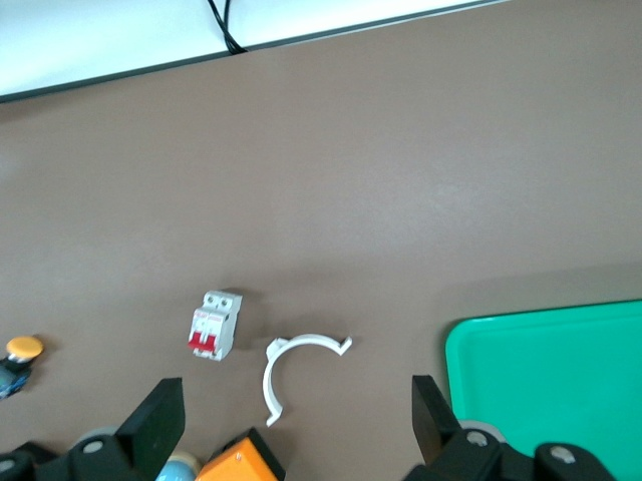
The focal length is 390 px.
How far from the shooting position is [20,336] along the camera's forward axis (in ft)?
1.78

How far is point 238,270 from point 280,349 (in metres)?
0.12

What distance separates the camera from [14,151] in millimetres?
540

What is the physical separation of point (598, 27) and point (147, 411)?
2.006ft

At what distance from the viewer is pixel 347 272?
50.1 centimetres

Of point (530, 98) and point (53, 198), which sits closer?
point (530, 98)

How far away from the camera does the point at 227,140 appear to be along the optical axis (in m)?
0.51

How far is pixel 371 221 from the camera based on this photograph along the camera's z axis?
1.631ft

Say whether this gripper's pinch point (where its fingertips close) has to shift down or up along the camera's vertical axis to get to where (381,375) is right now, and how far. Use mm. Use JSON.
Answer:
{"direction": "down", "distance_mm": 112}

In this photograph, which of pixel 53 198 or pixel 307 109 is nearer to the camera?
pixel 307 109

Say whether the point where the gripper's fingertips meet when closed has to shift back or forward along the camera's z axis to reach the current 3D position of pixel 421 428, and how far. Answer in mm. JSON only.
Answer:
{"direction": "back", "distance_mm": 31}

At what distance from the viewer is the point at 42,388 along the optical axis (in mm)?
540

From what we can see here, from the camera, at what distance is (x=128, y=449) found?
4.36 inches

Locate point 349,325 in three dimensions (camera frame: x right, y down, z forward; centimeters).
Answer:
(3.4, 10.7, 50.1)

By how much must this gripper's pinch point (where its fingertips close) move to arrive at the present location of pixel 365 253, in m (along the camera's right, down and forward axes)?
(0.065, -0.046, 0.334)

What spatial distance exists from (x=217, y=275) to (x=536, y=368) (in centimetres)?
42.3

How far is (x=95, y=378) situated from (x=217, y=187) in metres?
0.32

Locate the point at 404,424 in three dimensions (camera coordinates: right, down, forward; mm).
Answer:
(105, 234, 496)

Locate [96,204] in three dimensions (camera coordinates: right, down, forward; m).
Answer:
(-0.312, -0.051, 0.530)

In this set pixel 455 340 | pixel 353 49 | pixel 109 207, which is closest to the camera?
pixel 455 340

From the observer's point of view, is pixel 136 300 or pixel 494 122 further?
pixel 136 300

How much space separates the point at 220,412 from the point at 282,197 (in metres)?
0.30

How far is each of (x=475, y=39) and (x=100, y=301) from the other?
60.3 centimetres

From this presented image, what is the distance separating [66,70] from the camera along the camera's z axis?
20.78 inches

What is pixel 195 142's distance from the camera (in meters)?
0.52

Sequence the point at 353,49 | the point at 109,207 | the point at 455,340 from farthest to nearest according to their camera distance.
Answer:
the point at 109,207
the point at 353,49
the point at 455,340

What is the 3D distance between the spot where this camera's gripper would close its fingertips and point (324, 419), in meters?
0.38
